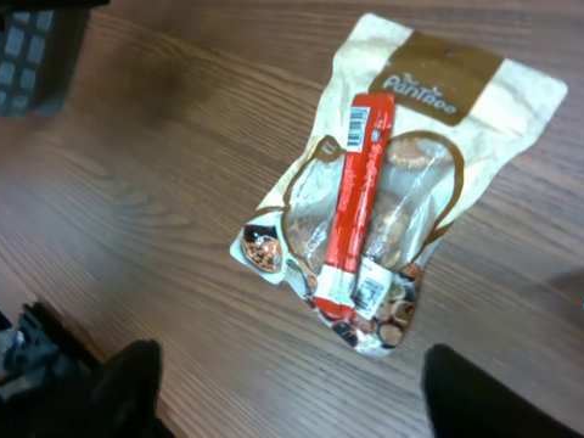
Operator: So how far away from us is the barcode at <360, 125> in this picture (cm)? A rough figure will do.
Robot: Depth: 28 centimeters.
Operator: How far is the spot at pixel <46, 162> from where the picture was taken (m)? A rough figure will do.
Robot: 0.51 meters or so.
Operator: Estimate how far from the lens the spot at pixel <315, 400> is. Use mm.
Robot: About 328 millimeters from the camera.
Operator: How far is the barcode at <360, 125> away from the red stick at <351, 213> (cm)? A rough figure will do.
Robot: I get 6 centimeters.
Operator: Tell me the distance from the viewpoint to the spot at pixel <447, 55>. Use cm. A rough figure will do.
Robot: It's 28 centimeters away.
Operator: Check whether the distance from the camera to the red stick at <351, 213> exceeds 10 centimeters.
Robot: Yes.
